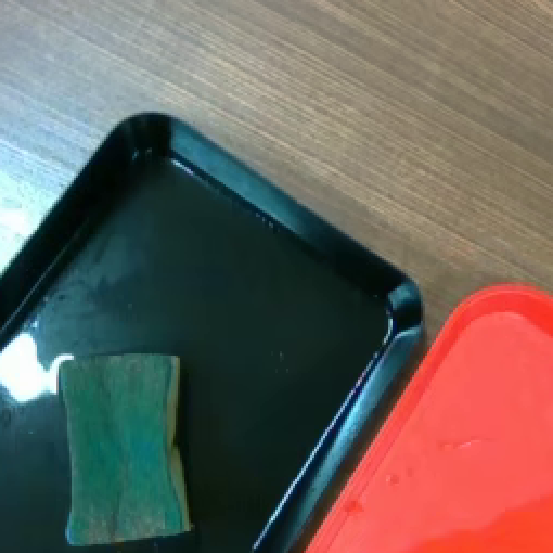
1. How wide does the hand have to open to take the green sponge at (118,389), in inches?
approx. 1.9 inches
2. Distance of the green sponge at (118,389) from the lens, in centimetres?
approx. 34.5 centimetres
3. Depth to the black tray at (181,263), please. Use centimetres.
approx. 38.6 centimetres
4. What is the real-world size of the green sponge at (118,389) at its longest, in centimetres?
approx. 9.0 centimetres
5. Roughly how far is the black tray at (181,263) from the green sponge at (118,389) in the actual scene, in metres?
approx. 0.081 metres
